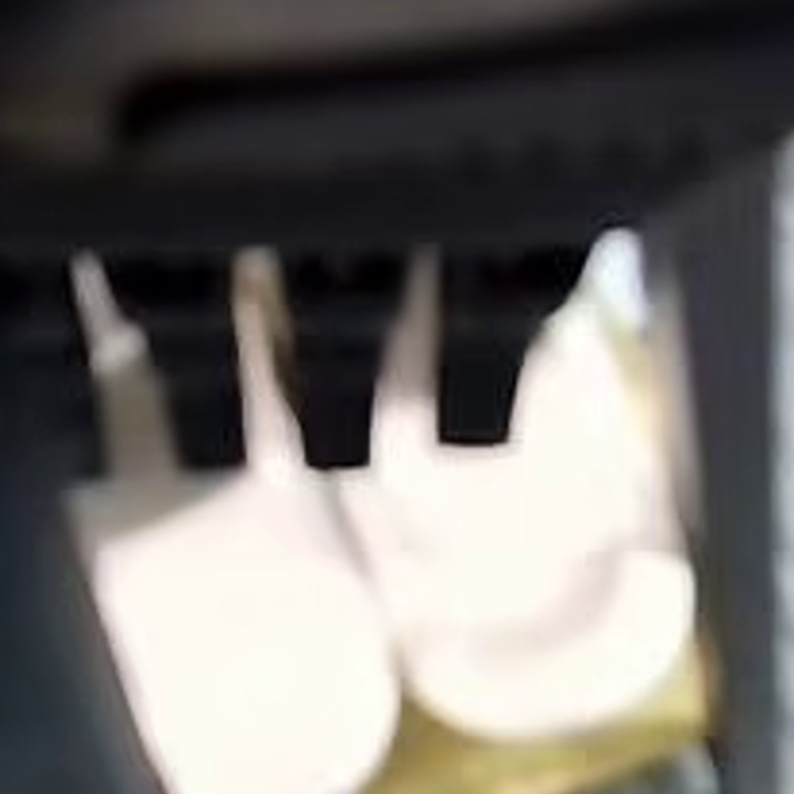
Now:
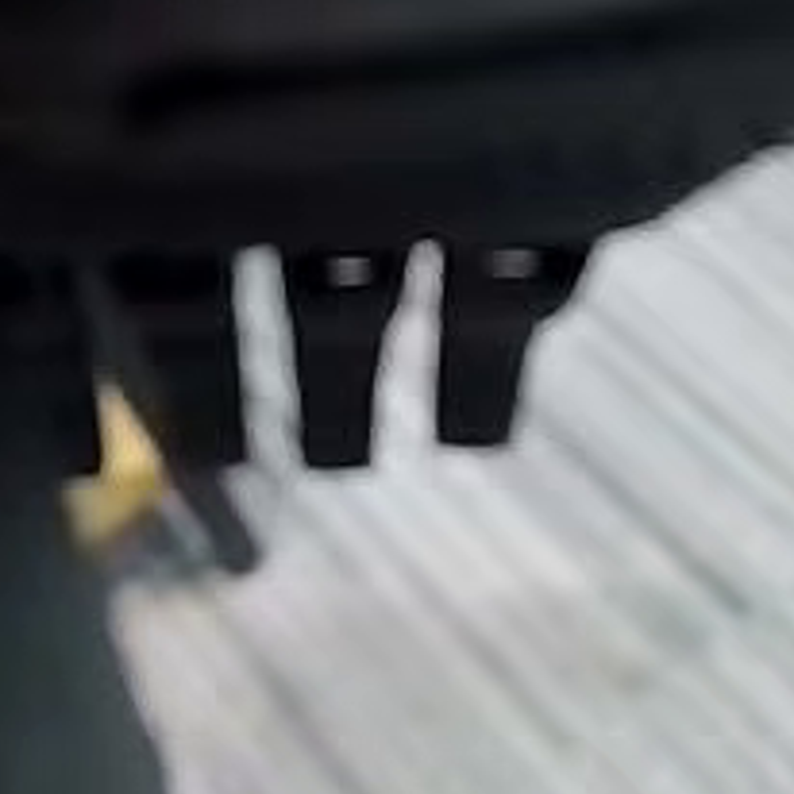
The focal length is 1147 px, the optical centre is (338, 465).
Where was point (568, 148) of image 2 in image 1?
on the gripper
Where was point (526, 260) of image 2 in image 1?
on the gripper
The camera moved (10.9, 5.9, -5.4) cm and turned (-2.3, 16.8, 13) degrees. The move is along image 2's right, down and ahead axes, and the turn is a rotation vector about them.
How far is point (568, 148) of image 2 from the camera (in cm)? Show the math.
Match in image 1: it moves with the camera, so can't triangulate
Depth ≈ 6.3 cm
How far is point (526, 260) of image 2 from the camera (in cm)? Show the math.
Match in image 1: it moves with the camera, so can't triangulate
Depth ≈ 10.2 cm
